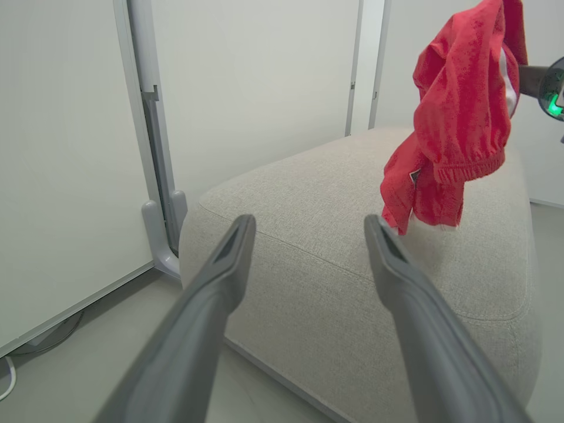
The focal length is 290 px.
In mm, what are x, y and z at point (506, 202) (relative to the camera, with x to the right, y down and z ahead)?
(388, -14, 444)

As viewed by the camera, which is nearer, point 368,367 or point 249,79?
point 368,367

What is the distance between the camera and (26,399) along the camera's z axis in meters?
0.55

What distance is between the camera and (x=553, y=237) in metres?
0.95

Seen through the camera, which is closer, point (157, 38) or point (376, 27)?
point (157, 38)

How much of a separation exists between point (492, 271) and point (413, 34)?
126.2cm

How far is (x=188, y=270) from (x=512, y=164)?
0.80 m

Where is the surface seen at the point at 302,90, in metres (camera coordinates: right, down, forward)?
(0.083, -0.470, 1.095)

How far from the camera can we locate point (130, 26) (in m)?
0.59

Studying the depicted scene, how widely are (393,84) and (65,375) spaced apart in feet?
5.02

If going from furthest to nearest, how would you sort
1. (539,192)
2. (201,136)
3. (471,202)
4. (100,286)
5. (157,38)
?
(539,192) > (201,136) > (100,286) > (157,38) > (471,202)

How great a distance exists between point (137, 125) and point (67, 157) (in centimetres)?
15.0

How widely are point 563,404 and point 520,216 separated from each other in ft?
1.28

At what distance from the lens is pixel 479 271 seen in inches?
11.84

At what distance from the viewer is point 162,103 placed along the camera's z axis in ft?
2.25

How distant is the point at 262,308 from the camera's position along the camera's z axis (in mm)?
419

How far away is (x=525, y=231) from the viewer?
39.2 cm

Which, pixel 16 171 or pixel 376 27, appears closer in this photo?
pixel 16 171

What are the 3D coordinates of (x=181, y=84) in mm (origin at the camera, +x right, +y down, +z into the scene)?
(-237, -304, 705)

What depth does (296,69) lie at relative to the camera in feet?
3.37

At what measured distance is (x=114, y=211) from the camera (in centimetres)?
67.2

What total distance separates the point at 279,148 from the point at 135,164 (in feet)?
1.78

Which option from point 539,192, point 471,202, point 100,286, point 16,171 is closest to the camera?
point 471,202
